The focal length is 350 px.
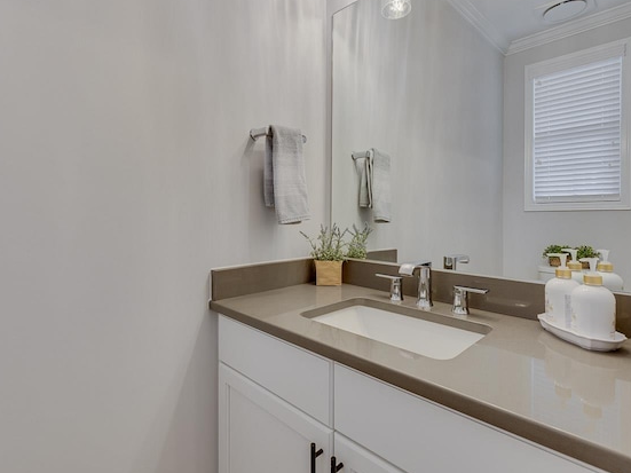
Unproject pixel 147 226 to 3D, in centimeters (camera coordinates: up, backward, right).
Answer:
(3, -102, -50)

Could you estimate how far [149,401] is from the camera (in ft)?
3.40

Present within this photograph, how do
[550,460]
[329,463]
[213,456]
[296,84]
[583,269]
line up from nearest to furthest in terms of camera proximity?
[550,460] → [329,463] → [583,269] → [213,456] → [296,84]

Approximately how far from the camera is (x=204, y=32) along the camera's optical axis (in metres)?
1.13

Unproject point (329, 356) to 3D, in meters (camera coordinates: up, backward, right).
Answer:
(-0.27, -0.79, 0.03)

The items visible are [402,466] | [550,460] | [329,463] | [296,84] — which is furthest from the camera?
[296,84]

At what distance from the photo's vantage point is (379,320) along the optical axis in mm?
1194

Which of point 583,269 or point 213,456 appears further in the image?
point 213,456

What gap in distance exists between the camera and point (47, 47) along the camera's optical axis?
843mm

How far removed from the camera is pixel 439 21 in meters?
1.30

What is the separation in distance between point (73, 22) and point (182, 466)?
1.32 metres

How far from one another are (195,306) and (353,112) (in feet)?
3.34

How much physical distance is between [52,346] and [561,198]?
1.40m

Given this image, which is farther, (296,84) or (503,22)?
(296,84)

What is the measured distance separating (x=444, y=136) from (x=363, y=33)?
604 millimetres

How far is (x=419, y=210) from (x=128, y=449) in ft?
4.01

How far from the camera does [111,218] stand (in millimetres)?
952

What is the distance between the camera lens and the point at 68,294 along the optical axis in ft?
2.91

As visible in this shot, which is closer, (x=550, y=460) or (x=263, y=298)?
(x=550, y=460)

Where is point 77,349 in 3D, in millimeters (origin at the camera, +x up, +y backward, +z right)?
(-300, -905, -631)

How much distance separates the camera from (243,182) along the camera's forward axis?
1.25 metres

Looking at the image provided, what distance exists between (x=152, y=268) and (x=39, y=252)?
28 cm

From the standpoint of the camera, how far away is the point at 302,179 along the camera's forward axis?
1.30 m
